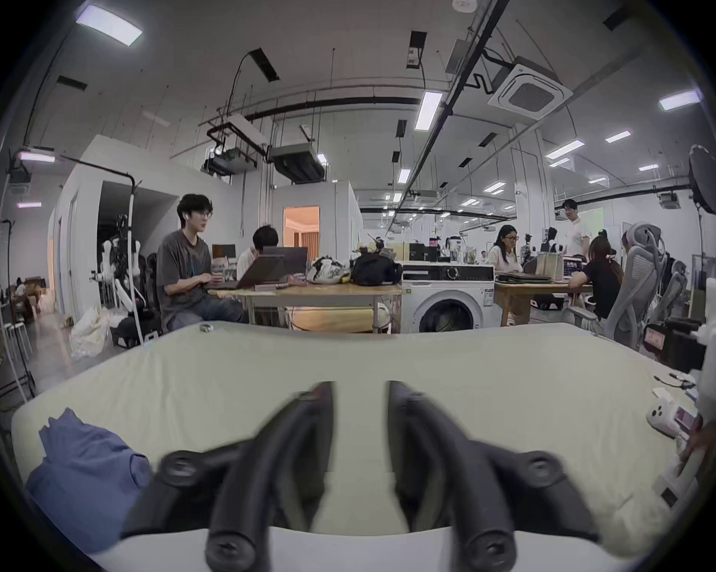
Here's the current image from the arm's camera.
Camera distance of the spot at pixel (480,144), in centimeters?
The spot at pixel (480,144) sits about 582.5 centimeters away.
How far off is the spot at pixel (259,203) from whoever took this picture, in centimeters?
Roughly 523.2 centimeters from the viewpoint.
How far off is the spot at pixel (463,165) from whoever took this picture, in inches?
It's 271.3 inches away.
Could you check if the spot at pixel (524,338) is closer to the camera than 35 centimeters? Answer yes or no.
No
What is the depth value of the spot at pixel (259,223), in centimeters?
About 534.4 centimeters.
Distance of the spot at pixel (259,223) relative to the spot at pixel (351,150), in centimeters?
About 396.4 centimeters.
